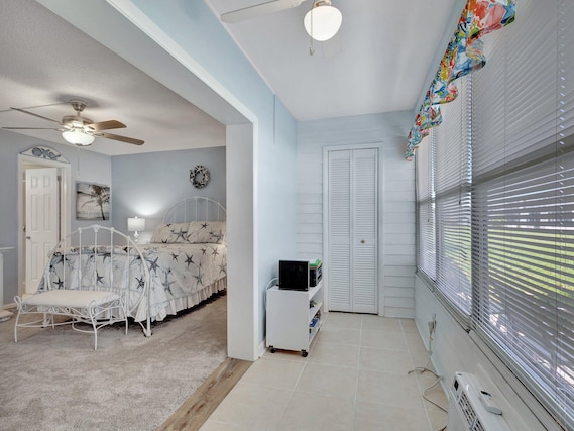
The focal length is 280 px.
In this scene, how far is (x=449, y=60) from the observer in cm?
139

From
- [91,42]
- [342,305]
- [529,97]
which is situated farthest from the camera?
[342,305]

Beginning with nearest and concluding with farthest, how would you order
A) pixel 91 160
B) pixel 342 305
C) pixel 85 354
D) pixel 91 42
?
pixel 91 42 → pixel 85 354 → pixel 342 305 → pixel 91 160

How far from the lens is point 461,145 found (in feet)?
5.50

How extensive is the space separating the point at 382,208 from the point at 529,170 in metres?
2.51

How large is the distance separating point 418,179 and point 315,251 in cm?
153

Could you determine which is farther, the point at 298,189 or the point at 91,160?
the point at 91,160

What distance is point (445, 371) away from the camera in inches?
75.9

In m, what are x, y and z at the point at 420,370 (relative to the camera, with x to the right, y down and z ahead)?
(1.04, 1.21, 2.18)

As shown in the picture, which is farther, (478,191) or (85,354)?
(85,354)

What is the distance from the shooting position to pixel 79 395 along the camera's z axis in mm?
1920

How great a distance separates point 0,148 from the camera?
3.95m

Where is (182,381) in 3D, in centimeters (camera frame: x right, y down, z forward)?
(-77, 122, 209)

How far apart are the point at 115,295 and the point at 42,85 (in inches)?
84.5

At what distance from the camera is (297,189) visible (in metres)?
3.76

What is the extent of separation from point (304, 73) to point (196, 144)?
10.1 feet

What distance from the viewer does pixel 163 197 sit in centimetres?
546

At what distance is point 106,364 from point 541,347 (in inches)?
110

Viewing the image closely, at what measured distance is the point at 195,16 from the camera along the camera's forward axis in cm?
161

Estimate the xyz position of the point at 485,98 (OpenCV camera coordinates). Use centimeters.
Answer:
(95, -56, 133)

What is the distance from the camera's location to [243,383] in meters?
2.06

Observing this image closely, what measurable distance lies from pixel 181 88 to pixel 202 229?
323 cm

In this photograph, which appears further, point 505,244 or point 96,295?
point 96,295
